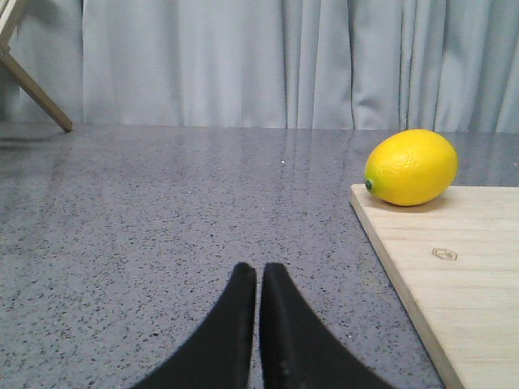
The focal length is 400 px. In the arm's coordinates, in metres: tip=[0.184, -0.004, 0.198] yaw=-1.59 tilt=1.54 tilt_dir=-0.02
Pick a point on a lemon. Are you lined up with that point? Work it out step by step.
Lemon: pixel (409, 167)
Going straight down, the gripper lands: below the picture
Offset right in the picture: about 0.132 m
Offset up in the picture: about 0.219 m
Picture right, in the arm's axes = (cos(yaw), sin(yaw)) = (cos(-1.59), sin(-1.59)) = (-0.019, -1.000)
Picture up, in the arm's axes = (-sin(yaw), cos(yaw)) = (1.000, -0.019)
Move = offset right * picture right + offset up * picture up = 0.132 * (-0.019, -1.000) + 0.219 * (1.000, -0.019) = (0.216, -0.136) m
New position = tip + move = (0.184, -0.004) + (0.216, -0.136) = (0.400, -0.140) m
Distance to move = sqrt(0.216^2 + (-0.136)^2) = 0.255 m
Lined up (within 0.02 m)? 0.255 >= 0.02, so no
